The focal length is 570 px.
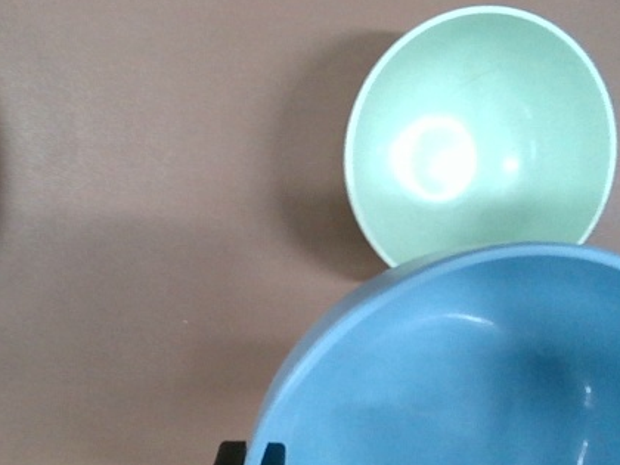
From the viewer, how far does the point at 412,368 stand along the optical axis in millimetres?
187

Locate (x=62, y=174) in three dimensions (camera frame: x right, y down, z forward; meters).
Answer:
(-0.128, -0.030, 0.293)

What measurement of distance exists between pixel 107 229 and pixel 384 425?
184 mm

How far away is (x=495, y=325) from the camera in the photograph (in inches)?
7.26

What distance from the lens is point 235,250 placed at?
313mm

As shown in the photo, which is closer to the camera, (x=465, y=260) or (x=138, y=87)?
(x=465, y=260)

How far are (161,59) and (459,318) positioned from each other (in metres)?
0.204

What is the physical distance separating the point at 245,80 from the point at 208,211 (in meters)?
0.071

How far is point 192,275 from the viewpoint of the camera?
30.9 cm

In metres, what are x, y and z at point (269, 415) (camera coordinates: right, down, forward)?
(-0.010, 0.043, 0.132)

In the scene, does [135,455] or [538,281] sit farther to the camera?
[135,455]

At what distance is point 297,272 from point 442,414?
14.3 centimetres

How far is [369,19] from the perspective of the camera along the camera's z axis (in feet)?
1.035

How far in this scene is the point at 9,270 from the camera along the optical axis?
0.957 feet

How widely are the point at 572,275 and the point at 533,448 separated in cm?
6.9

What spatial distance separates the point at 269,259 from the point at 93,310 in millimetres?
99

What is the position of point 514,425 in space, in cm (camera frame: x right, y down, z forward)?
(7.0, 6.6, 19.3)

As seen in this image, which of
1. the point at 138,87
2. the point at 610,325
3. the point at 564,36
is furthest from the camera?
the point at 138,87

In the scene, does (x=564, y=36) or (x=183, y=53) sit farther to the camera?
(x=183, y=53)

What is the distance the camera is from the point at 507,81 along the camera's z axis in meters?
0.308

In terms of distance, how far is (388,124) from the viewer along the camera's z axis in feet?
1.009

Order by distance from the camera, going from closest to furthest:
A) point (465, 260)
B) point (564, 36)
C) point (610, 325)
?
1. point (465, 260)
2. point (610, 325)
3. point (564, 36)

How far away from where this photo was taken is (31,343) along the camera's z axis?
0.296m
